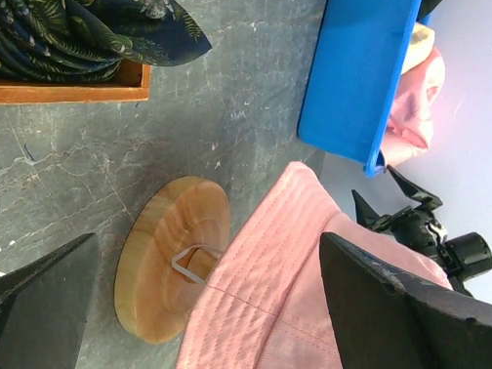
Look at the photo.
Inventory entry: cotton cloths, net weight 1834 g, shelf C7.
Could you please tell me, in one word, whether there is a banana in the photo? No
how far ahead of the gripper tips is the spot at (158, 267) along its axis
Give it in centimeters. 6.2 centimeters
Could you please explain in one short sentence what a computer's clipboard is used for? A clipboard temporarily holds copied or cut data so it can be pasted elsewhere.
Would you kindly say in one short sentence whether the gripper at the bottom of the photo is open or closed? The gripper is open.
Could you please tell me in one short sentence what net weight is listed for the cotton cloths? The listed net weight is 1834 g.
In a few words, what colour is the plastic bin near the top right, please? Bright blue
